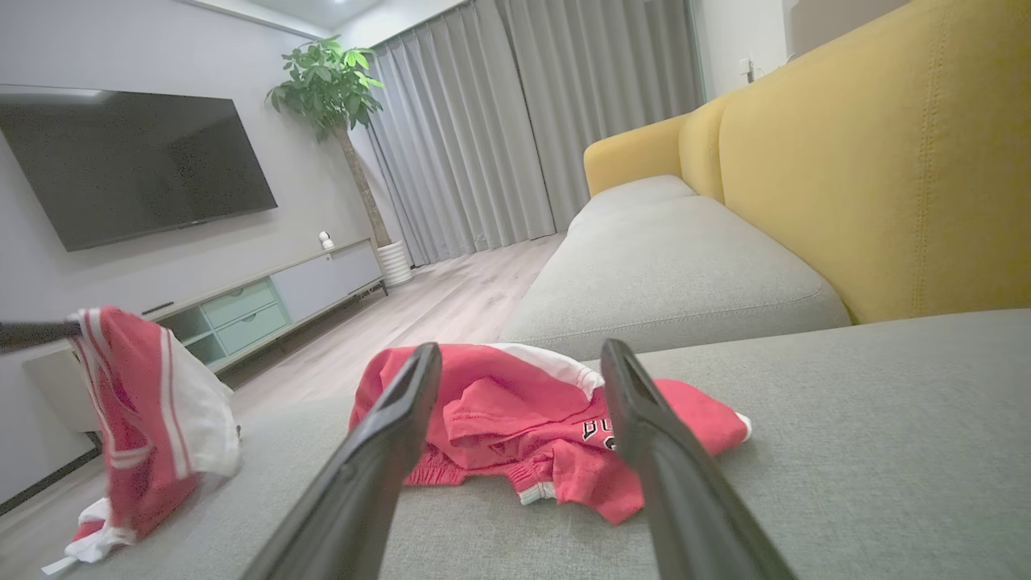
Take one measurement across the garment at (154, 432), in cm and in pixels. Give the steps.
Physical size ≈ 21.1 cm
Edges: (153, 529), (156, 325)
Apparent size = √((156 − 153)² + (529 − 325)²) = 204 px
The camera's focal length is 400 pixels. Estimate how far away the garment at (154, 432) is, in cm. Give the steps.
Distance = focal length × physical size / apparent size = 400 × 21.1 / 204 = 41.4 cm
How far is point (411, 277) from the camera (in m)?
3.855
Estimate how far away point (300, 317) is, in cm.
247.9
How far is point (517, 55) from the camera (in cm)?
342.4
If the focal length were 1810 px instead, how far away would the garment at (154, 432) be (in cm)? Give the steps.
Distance = focal length × physical size / apparent size = 1810 × 21.1 / 204 = 187.2 cm
